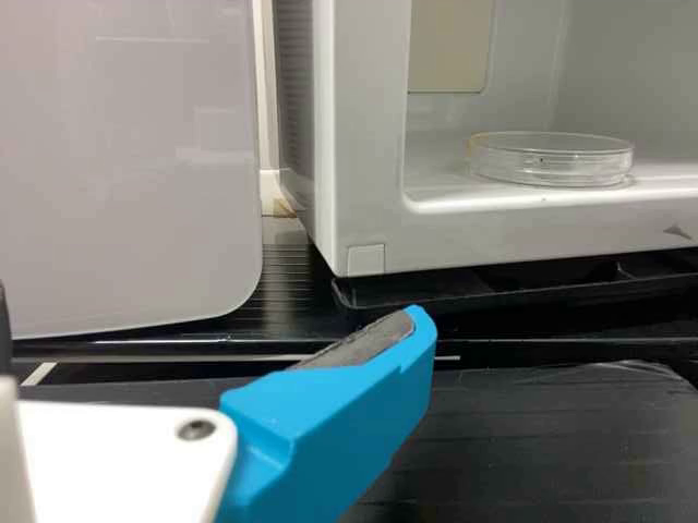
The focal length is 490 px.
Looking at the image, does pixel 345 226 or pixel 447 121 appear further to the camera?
pixel 447 121

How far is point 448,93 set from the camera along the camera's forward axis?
0.48m

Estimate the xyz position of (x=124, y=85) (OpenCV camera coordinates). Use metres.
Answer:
(-0.091, -0.071, 0.201)

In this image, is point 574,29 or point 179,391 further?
point 574,29

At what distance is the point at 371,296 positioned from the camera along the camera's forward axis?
0.25 metres

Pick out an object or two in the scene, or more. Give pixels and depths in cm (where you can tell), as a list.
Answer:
- incubator (366, 217): 23.4 cm
- clear round dish (552, 161)

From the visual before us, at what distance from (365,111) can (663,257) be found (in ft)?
0.65

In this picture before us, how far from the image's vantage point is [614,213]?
0.26 m

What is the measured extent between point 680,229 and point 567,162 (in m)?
0.07

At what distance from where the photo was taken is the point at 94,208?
0.716ft

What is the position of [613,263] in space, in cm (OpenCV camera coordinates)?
(14.9, 0.1, 27.8)

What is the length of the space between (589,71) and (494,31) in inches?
3.70

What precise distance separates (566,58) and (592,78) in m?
0.04

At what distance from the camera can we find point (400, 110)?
0.711 ft

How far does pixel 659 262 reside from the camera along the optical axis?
0.931ft

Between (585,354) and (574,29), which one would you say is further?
(574,29)

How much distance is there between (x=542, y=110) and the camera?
497 mm

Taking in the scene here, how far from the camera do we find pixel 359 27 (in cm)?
20.0
